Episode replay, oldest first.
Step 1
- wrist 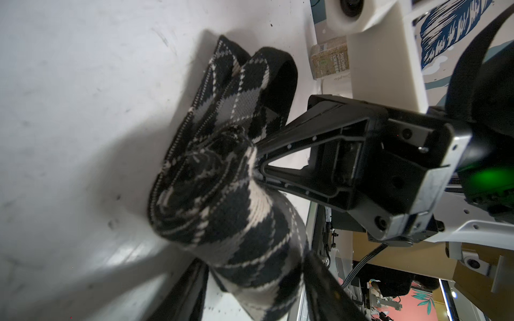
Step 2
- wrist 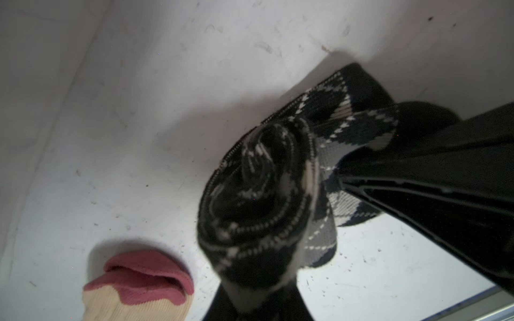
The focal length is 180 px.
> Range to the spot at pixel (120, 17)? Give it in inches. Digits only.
3.3
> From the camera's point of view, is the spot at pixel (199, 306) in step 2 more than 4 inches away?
Yep.
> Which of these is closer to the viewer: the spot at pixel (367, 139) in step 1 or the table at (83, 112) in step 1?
table at (83, 112) in step 1
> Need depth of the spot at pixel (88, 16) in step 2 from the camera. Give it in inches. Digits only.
3.3
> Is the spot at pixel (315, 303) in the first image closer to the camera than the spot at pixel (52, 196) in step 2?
Yep.
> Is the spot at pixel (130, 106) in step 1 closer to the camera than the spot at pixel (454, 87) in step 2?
Yep.
